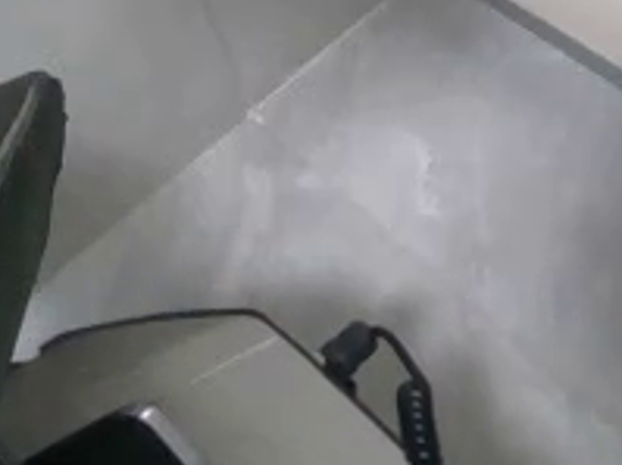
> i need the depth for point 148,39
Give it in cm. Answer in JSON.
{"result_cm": 98}
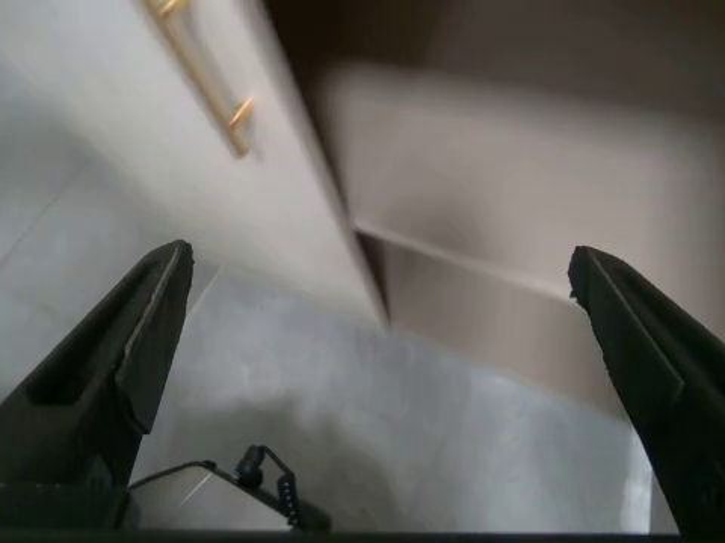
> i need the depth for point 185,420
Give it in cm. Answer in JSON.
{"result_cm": 95}
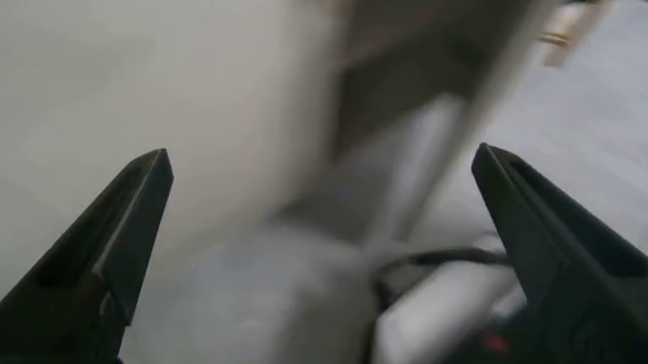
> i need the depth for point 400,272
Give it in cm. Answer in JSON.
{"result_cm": 93}
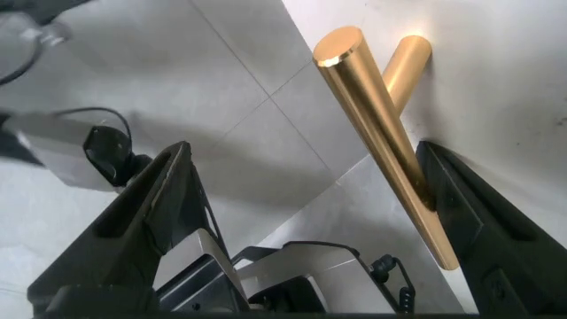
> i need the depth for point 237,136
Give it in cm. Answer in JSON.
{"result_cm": 75}
